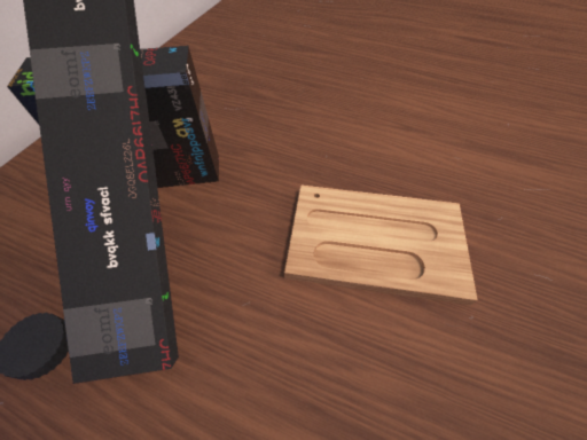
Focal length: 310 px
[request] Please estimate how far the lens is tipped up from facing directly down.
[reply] About 35 degrees
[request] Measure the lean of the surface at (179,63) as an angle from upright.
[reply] About 90 degrees
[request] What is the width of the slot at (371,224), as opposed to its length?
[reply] About 0.02m
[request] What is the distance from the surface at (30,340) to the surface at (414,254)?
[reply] About 0.29m
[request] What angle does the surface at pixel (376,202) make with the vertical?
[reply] About 90 degrees
